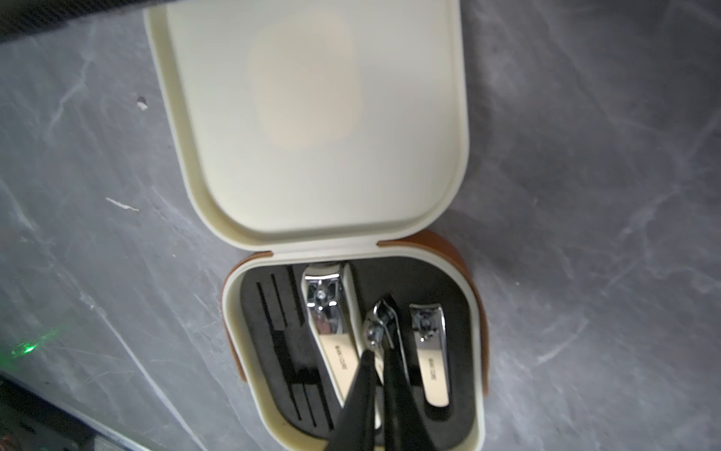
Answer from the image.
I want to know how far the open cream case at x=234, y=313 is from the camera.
I'd say 114 mm.
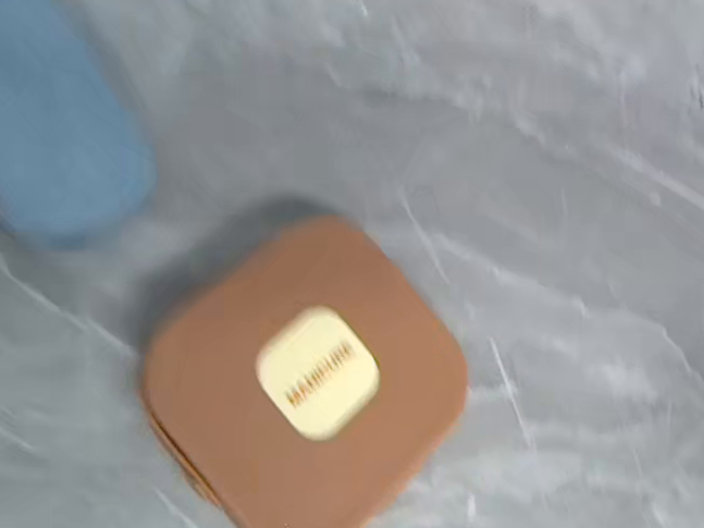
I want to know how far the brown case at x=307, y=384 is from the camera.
I'd say 310 mm.
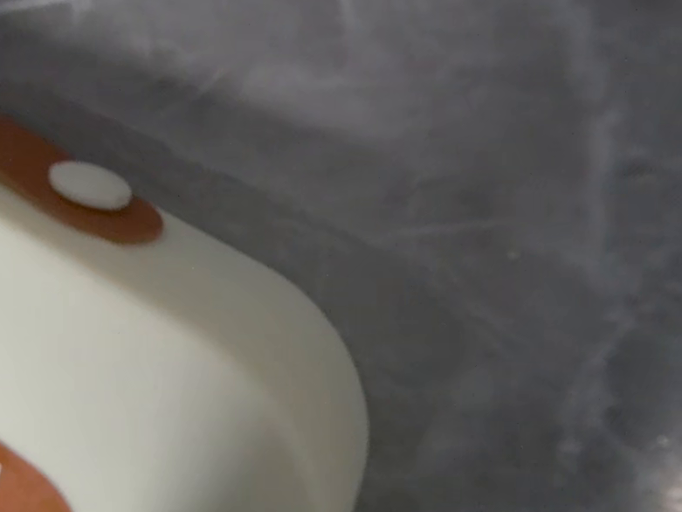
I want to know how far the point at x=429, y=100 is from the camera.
I'd say 82 mm.
